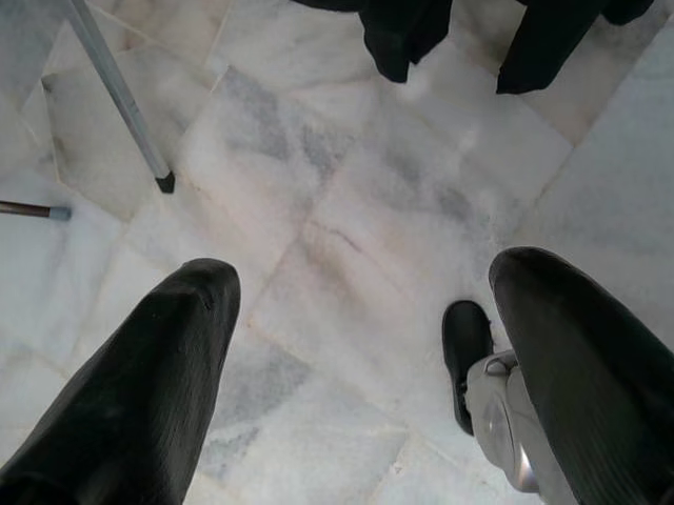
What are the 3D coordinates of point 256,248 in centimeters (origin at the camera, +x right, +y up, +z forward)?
(-14.2, 1.0, 68.7)

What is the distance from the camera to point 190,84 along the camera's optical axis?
0.721 m

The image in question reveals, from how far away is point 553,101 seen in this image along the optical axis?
621 millimetres

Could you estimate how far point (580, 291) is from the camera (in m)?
0.076

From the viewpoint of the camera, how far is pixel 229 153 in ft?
2.305

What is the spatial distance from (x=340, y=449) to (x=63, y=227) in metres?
0.615

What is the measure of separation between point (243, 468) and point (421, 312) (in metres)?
0.378

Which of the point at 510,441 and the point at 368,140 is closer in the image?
the point at 510,441

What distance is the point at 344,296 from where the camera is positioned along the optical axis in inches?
25.94

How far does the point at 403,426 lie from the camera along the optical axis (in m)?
0.634

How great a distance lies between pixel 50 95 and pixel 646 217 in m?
1.014

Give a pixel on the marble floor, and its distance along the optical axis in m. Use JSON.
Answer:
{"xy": [348, 201], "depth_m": 0.666}

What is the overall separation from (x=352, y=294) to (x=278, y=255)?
0.440ft

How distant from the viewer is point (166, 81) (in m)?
0.728

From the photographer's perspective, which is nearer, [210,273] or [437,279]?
[210,273]

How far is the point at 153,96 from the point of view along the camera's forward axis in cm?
73.1

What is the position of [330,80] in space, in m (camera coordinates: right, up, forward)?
(-0.023, 0.282, 0.681)

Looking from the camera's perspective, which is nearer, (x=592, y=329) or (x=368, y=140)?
(x=592, y=329)
